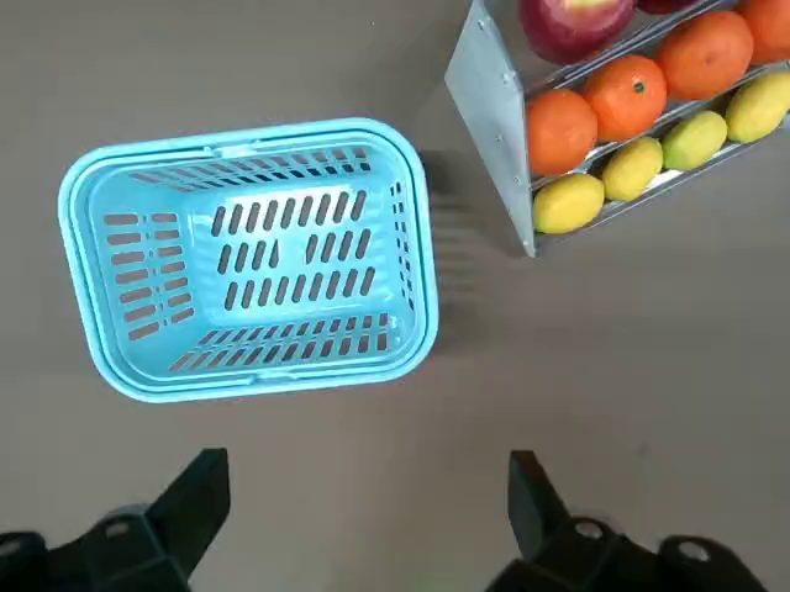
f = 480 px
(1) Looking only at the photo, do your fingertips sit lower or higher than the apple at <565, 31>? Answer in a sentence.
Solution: The fingertips are lower in the photo.
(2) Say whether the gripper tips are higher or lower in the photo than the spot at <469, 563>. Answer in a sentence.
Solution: In the photo, the gripper tips appear higher than the spot at <469, 563>.
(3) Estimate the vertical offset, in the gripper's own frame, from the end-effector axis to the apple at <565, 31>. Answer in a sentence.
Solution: For the arm to point straight at the apple at <565, 31>, its up/down shift in the end effector's frame is 8.3 in up.
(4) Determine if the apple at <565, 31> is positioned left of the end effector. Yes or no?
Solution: No.
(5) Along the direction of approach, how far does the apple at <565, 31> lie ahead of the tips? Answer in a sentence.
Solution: To be level with the apple at <565, 31>, the gripper must still advance 7.5 in.
